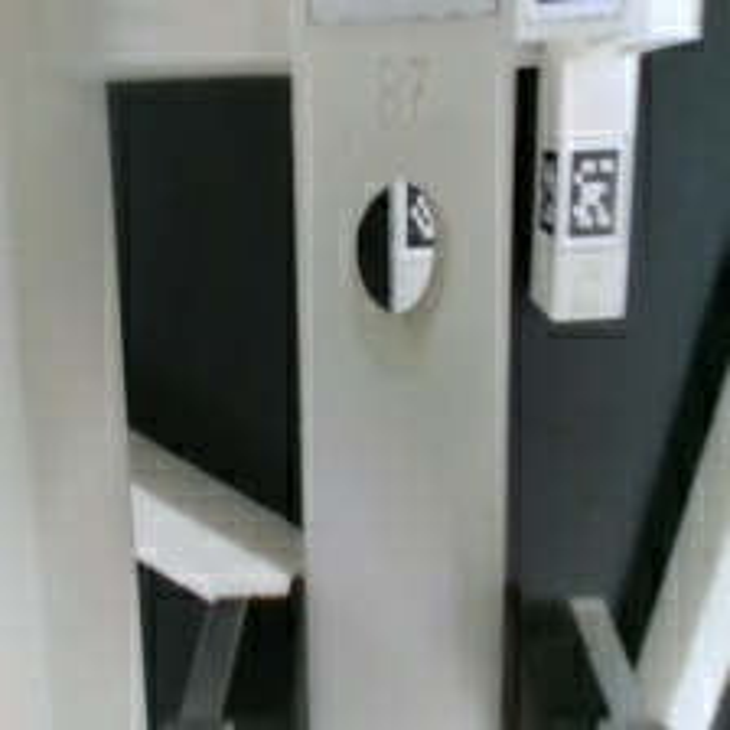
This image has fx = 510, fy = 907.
depth reading for the point at <171, 161> ... 10 inches.
camera depth of the point at <223, 470> ... 10 inches.
the point at <259, 206> depth from viewpoint ... 10 inches.
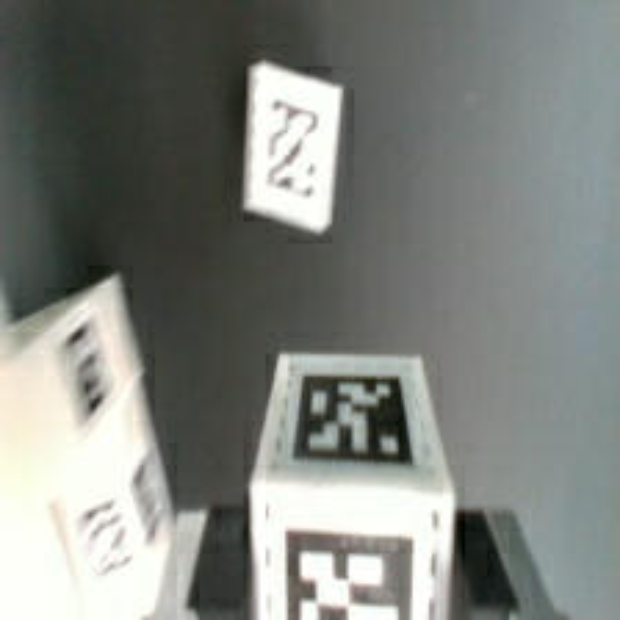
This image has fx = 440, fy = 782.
depth reading for the point at <543, 366> ... 8 inches.
camera depth of the point at <103, 458> ... 7 inches.
the point at <134, 352> depth from viewpoint ... 9 inches.
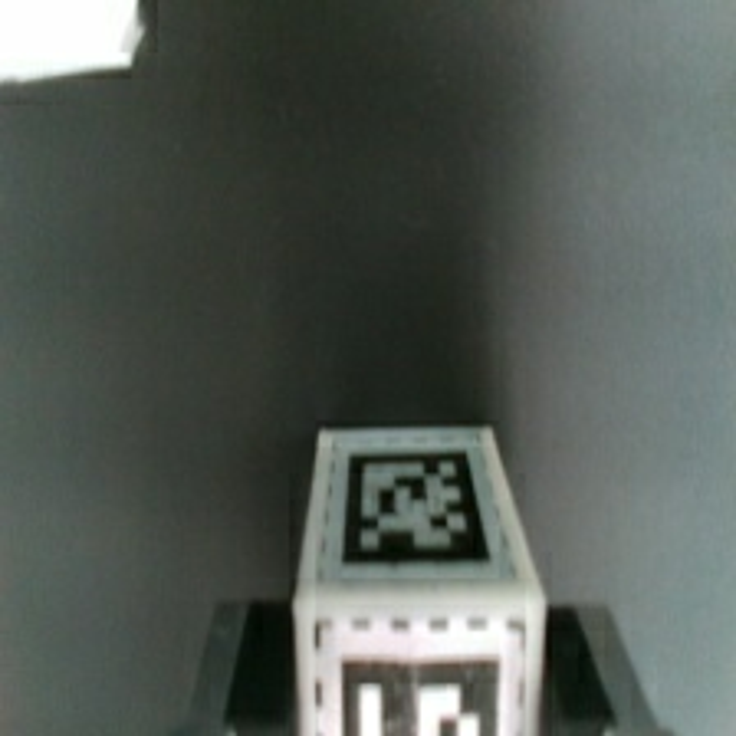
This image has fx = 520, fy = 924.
depth reading for the point at <340, 300> ... 3 inches.
camera depth of the point at <688, 346> ... 3 inches.
the point at <67, 448> depth from viewpoint ... 4 inches.
